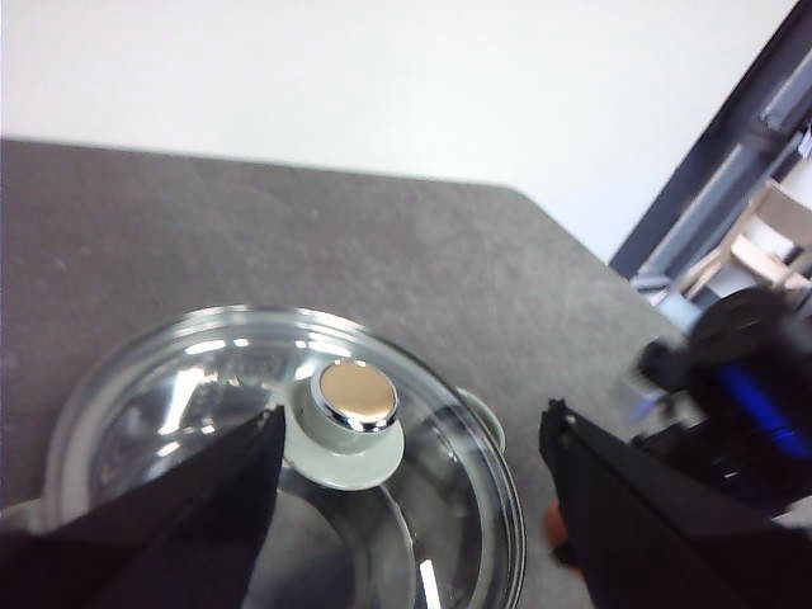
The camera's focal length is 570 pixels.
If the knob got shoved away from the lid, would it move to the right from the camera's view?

yes

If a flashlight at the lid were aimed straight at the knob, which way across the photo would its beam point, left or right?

right

